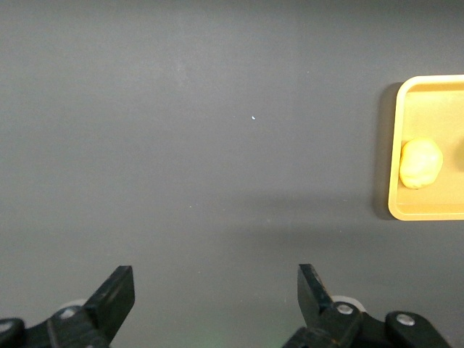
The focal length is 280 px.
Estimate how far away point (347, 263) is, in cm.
58.3
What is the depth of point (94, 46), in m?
0.51
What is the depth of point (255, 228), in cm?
57.4
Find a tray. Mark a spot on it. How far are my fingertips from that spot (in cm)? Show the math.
Where the fingertips would meet: at (216, 283), depth ≈ 16.4 cm
Tray: at (429, 101), depth ≈ 51.3 cm
Forward = object depth − fingertip depth = 51.3 − 16.4 = 34.9 cm
Right of the fingertips ≈ 37.0 cm
Down from the fingertips ≈ -20.2 cm
Total distance = √(forward² + right² + down²) = √(34.9² + 37.0² + (-20.2)²) = 54.7 cm
